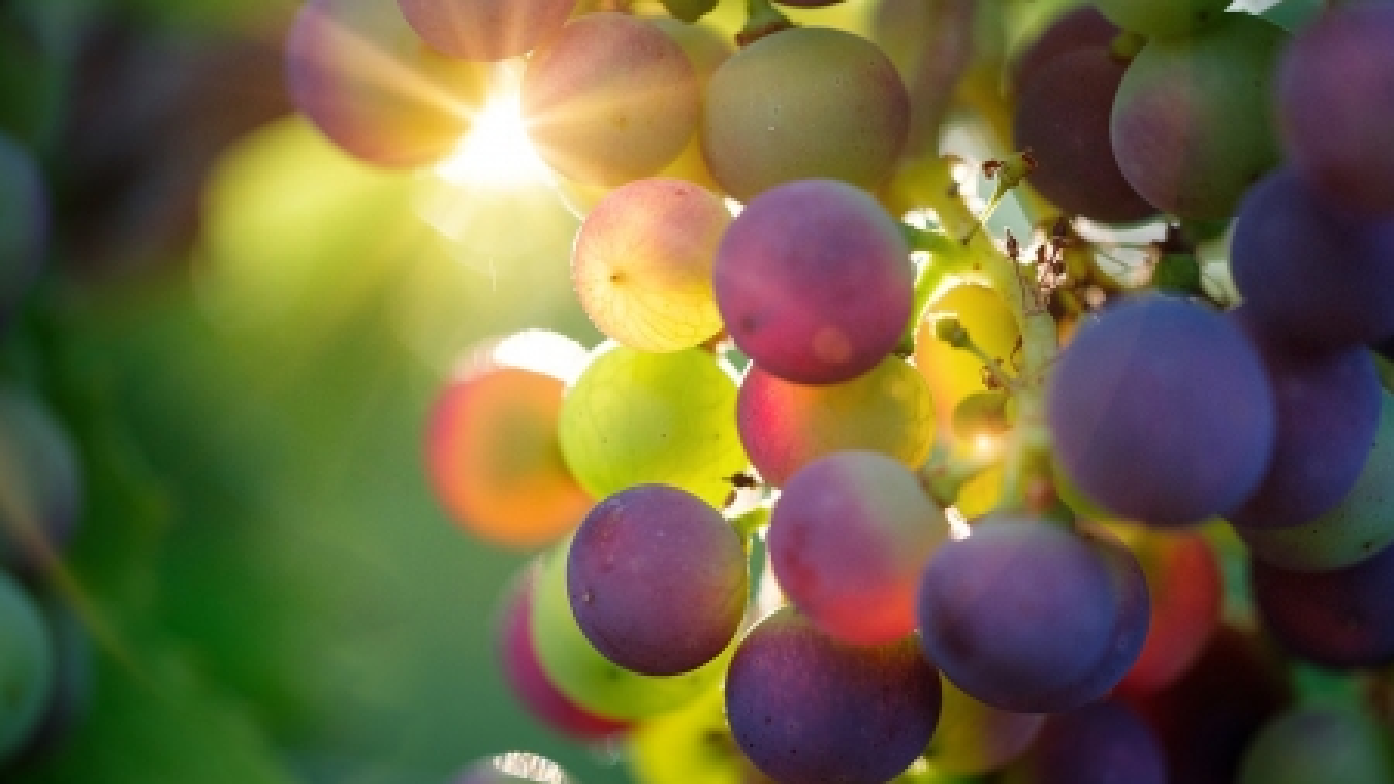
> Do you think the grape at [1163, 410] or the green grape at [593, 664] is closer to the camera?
grape
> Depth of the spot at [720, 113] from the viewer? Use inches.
6.8
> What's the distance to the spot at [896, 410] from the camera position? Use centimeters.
16.5
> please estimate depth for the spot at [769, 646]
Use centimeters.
16.3
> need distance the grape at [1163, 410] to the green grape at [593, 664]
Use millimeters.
63
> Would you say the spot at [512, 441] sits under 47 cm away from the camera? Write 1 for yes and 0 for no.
1
